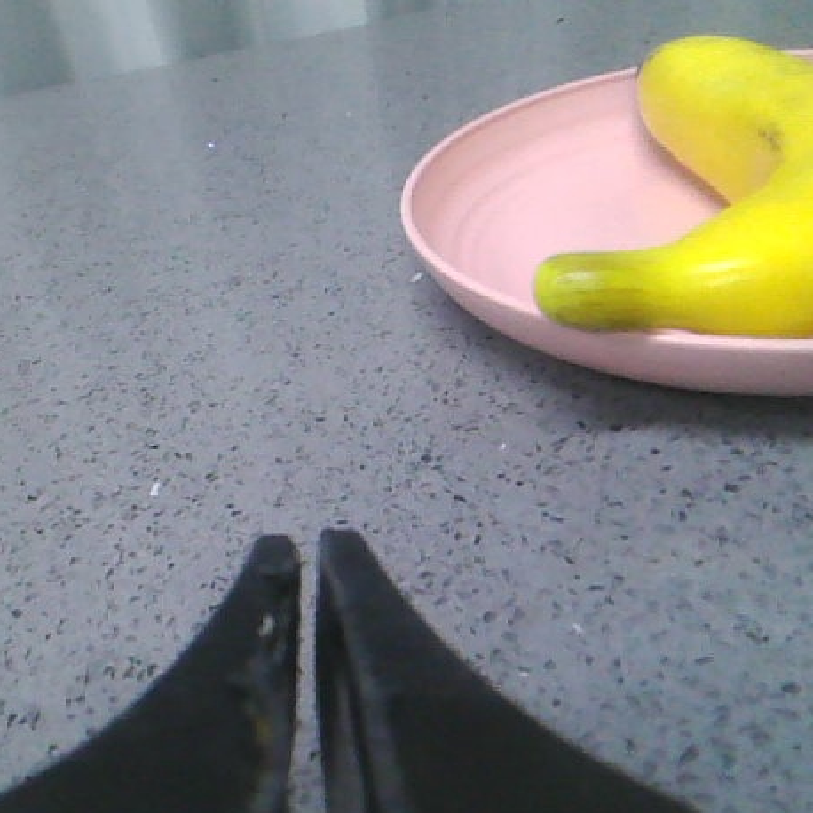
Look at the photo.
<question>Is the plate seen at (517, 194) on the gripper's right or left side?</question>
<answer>Right.</answer>
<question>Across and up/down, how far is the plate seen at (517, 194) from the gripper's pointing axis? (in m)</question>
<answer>0.081m right, 0.027m up.</answer>
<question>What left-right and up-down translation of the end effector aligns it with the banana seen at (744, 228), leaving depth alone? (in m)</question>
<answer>0.098m right, 0.037m up.</answer>
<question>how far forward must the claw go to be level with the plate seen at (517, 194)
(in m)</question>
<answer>0.223m.</answer>
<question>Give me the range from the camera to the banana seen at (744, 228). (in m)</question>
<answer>0.193m.</answer>
